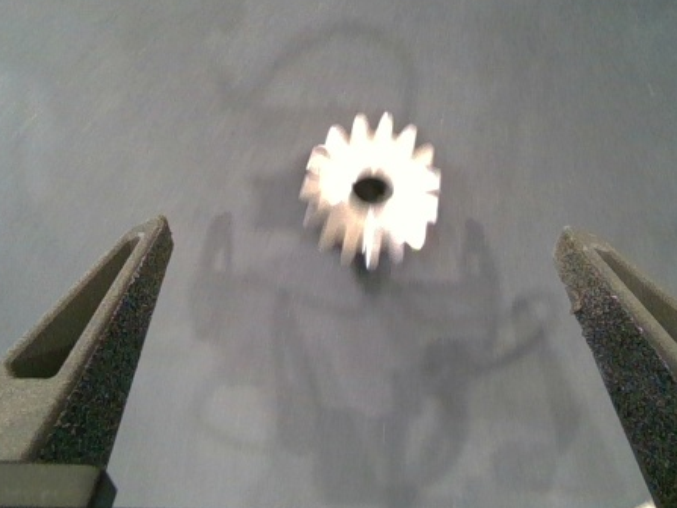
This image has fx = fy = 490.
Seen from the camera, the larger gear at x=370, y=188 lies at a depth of 19 cm.
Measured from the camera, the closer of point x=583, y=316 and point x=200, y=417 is point x=583, y=316.
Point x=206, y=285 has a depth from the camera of 21 cm.
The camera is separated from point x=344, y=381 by 22 cm.
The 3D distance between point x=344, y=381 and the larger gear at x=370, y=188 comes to 9 cm.
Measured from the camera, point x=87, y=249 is 21 cm away.
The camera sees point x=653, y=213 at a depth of 22 cm.
